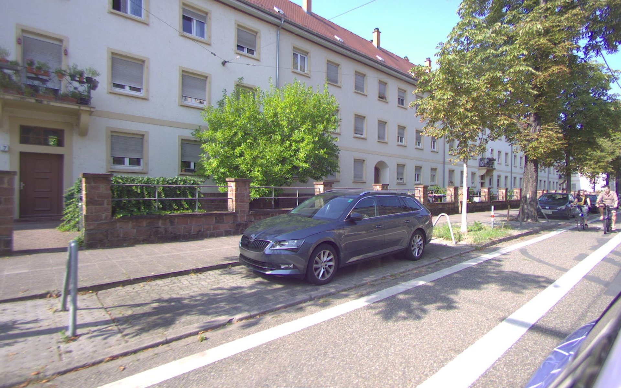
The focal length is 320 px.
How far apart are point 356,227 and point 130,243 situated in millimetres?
5340

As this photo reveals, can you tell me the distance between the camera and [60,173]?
11.7 meters

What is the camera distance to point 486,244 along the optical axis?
8.83 metres

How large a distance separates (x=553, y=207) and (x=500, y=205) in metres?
6.01

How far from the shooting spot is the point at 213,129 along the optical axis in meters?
13.0

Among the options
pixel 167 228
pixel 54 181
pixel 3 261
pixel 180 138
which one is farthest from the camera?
pixel 180 138

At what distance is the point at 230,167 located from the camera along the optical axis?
13.8 meters

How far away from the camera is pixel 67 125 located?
11.6 metres

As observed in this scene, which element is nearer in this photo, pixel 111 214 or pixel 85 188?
pixel 85 188

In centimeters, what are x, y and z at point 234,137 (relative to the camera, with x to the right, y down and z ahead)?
(-290, -206, 1296)

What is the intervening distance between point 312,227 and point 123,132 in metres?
11.1

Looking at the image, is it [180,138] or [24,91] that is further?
[180,138]

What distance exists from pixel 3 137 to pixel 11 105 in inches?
41.0

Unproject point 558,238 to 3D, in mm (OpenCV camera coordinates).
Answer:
(7964, 1471, 10145)

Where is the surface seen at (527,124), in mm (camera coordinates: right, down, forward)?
(10382, -2962, 15065)

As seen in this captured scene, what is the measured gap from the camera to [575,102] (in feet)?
72.9

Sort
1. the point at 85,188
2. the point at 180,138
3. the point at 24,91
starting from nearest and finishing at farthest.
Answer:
the point at 85,188 → the point at 24,91 → the point at 180,138

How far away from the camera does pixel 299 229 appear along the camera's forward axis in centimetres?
515

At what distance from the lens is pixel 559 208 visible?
17569 mm

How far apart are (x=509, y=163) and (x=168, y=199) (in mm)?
45896

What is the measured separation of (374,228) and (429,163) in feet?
82.1

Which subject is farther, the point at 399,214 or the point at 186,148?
the point at 186,148

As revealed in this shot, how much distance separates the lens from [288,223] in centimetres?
547
